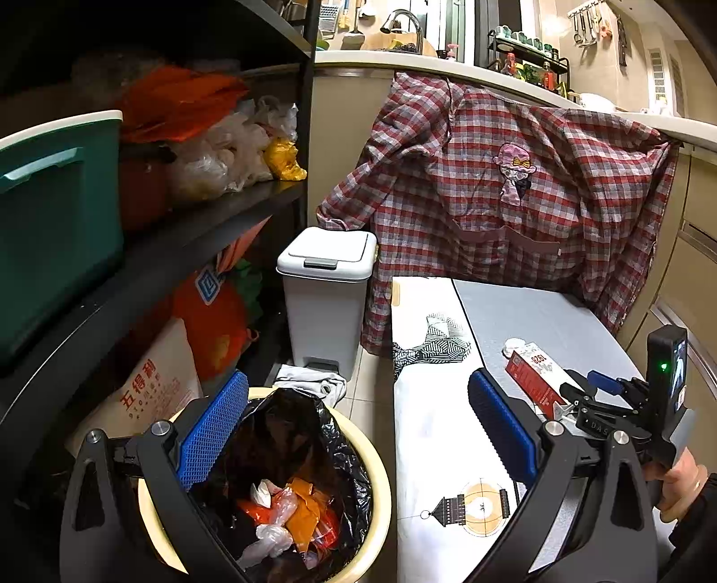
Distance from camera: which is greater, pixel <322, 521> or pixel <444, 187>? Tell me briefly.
Pixel <444, 187>, I'd say.
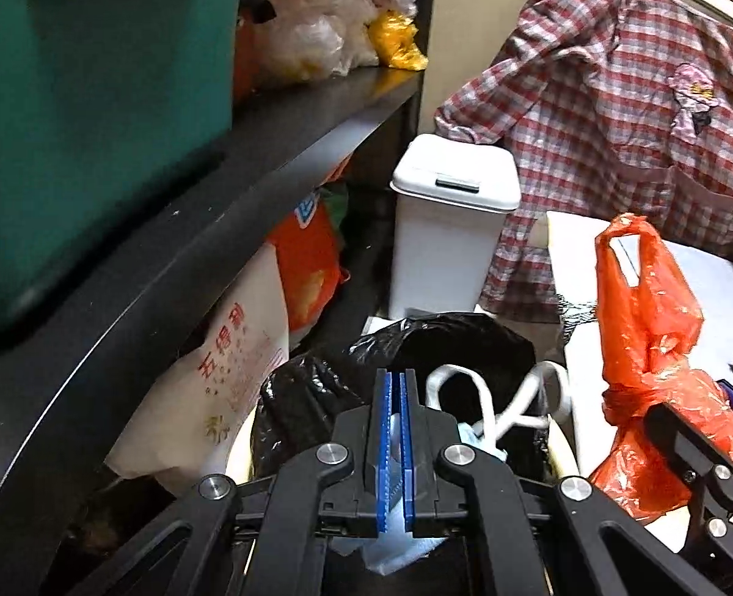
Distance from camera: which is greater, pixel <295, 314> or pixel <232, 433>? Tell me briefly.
Pixel <295, 314>, I'd say.
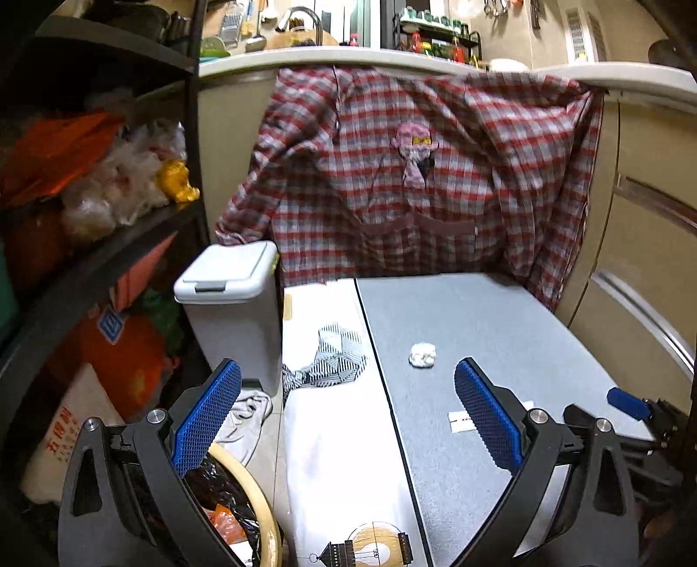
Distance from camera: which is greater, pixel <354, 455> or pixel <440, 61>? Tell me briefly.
Pixel <440, 61>, I'd say.
